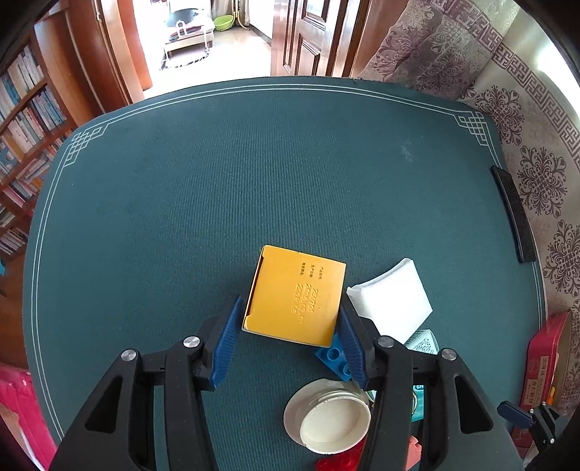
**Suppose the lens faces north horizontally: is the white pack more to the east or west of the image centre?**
east

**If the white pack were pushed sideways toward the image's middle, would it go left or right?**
left

